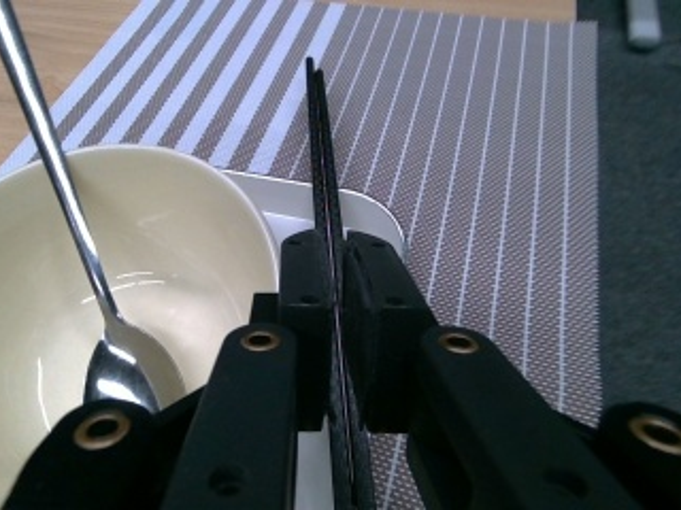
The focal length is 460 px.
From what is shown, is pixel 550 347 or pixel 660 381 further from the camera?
pixel 660 381

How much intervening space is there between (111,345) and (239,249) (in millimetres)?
54

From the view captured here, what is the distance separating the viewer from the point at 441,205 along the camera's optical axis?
22.0 centimetres

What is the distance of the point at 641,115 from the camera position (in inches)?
45.23

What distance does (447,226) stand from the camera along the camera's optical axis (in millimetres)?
213

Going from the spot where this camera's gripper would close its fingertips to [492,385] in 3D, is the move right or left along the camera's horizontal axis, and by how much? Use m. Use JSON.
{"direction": "right", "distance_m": 0.023}

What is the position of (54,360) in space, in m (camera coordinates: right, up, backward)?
(-0.109, -0.040, -0.165)

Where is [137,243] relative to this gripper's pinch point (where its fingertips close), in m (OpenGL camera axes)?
(-0.075, 0.011, -0.057)

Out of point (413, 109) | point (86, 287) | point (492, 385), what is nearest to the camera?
point (492, 385)

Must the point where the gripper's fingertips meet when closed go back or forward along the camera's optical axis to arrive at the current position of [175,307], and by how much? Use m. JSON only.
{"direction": "forward", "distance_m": 0.063}

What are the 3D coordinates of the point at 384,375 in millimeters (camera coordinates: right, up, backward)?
(7, -20, -79)

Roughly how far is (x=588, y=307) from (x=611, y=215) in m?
0.925

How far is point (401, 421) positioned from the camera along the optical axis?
8.1 centimetres

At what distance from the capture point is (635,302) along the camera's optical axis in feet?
2.914

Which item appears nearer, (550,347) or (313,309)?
(313,309)

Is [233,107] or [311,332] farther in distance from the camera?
[233,107]

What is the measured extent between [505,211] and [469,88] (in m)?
0.086

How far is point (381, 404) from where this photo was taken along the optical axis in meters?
0.080

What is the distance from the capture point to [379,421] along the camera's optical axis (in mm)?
81

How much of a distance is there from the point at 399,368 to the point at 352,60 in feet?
0.795

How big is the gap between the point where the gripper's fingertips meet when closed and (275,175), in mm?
131

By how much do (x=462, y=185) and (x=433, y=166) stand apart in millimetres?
18

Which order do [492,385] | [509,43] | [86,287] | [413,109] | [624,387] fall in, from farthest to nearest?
[624,387] → [509,43] → [413,109] → [86,287] → [492,385]

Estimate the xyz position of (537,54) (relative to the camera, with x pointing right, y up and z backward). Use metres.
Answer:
(0.113, 0.116, -0.278)

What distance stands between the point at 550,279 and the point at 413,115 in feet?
0.363

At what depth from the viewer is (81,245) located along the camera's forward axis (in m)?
0.147

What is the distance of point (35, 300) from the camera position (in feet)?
0.534
